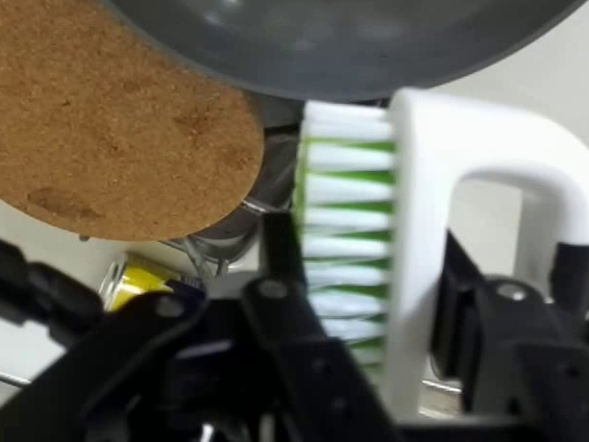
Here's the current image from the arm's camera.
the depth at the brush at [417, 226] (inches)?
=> 5.7in
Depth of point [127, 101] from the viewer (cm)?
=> 33.8cm
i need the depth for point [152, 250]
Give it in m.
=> 0.510m
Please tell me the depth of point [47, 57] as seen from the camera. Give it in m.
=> 0.321m
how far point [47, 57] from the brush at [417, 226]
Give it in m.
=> 0.238m
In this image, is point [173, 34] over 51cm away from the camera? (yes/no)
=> no
